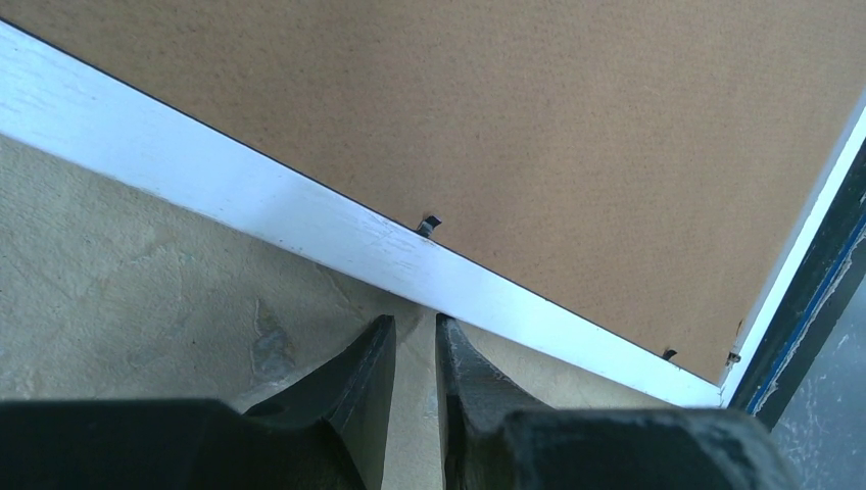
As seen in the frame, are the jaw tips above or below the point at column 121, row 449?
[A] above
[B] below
[A]
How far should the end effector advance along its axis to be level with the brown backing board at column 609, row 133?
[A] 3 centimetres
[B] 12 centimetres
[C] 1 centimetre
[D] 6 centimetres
[D]
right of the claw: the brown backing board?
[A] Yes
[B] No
[A]
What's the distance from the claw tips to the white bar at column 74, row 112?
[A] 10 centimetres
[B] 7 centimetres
[A]
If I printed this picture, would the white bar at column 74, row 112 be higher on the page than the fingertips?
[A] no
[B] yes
[B]
